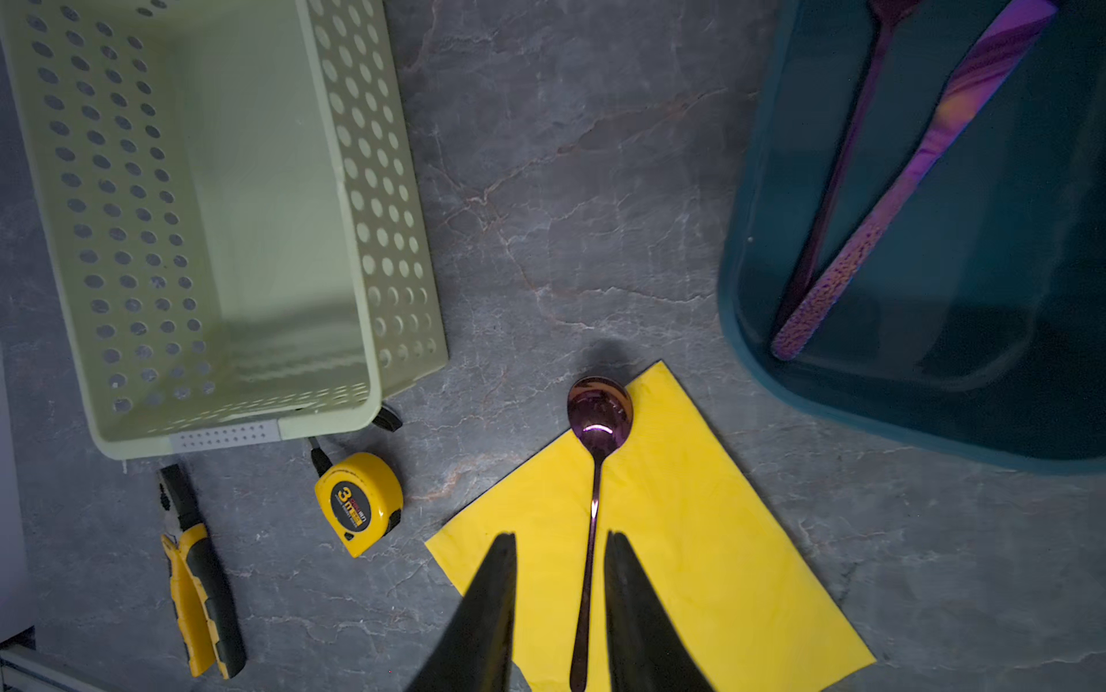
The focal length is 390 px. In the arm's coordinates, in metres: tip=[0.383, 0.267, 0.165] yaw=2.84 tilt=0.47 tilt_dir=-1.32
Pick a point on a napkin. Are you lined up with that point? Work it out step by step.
Napkin: at (689, 540)
Where the gripper would land: (612, 412)
Error right in the image ≈ 0.044 m
Error up in the image ≈ -0.077 m
Image right, in the arm's axes = (cos(yaw), sin(yaw)) = (cos(2.84), sin(2.84)) = (-0.955, 0.297)
Image up, in the arm's axes = (-sin(yaw), cos(yaw)) = (-0.297, -0.955)
Move = error right × image right + error up × image up = 0.044 × (-0.955, 0.297) + (-0.077) × (-0.297, -0.955) = (-0.019, 0.087) m
Target = tip + move = (0.383, 0.267) + (-0.019, 0.087) = (0.364, 0.354) m
Length of the move = √((-0.019)² + 0.087²) = 0.089 m
Lined up (within 0.02 m)? 0.089 ≥ 0.02, so no
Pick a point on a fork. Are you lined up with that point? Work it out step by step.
Fork: at (837, 173)
Where the gripper would land: (612, 412)
Error right in the image ≈ 0.110 m
Error up in the image ≈ 0.118 m
Image right, in the arm's axes = (cos(yaw), sin(yaw)) = (cos(2.84), sin(2.84)) = (-0.955, 0.297)
Image up, in the arm's axes = (-sin(yaw), cos(yaw)) = (-0.297, -0.955)
Move = error right × image right + error up × image up = 0.110 × (-0.955, 0.297) + 0.118 × (-0.297, -0.955) = (-0.140, -0.080) m
Target = tip + move = (0.383, 0.267) + (-0.140, -0.080) = (0.243, 0.187) m
Length of the move = √((-0.140)² + (-0.080)²) = 0.161 m
Lined up (within 0.02 m)? 0.161 ≥ 0.02, so no
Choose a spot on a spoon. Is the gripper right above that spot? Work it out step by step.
Spoon: at (592, 509)
Where the gripper would land: (612, 412)
Error right in the image ≈ -0.015 m
Error up in the image ≈ -0.066 m
Image right, in the arm's axes = (cos(yaw), sin(yaw)) = (cos(2.84), sin(2.84)) = (-0.955, 0.297)
Image up, in the arm's axes = (-sin(yaw), cos(yaw)) = (-0.297, -0.955)
Move = error right × image right + error up × image up = -0.015 × (-0.955, 0.297) + (-0.066) × (-0.297, -0.955) = (0.034, 0.059) m
Target = tip + move = (0.383, 0.267) + (0.034, 0.059) = (0.417, 0.326) m
Length of the move = √(0.034² + 0.059²) = 0.068 m
Lined up (within 0.02 m)? 0.068 ≥ 0.02, so no
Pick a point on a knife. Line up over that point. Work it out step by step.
Knife: at (934, 156)
Where the gripper would land: (612, 412)
Error right in the image ≈ 0.151 m
Error up in the image ≈ 0.123 m
Image right, in the arm's axes = (cos(yaw), sin(yaw)) = (cos(2.84), sin(2.84)) = (-0.955, 0.297)
Image up, in the arm's axes = (-sin(yaw), cos(yaw)) = (-0.297, -0.955)
Move = error right × image right + error up × image up = 0.151 × (-0.955, 0.297) + 0.123 × (-0.297, -0.955) = (-0.181, -0.073) m
Target = tip + move = (0.383, 0.267) + (-0.181, -0.073) = (0.202, 0.194) m
Length of the move = √((-0.181)² + (-0.073)²) = 0.195 m
Lined up already (within 0.02 m)? 0.195 ≥ 0.02, so no
